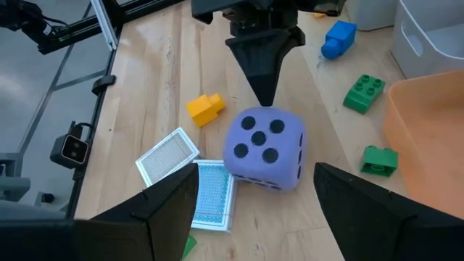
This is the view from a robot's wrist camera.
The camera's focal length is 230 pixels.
Tapping the grey bin at <428, 49> on its right edge sends it which way, away from the centre or toward the centre of the image? -> toward the centre
Rotate the picture 90 degrees clockwise: which edge, top or bottom, is the grey bin at <428, 49> now closer to? -> bottom
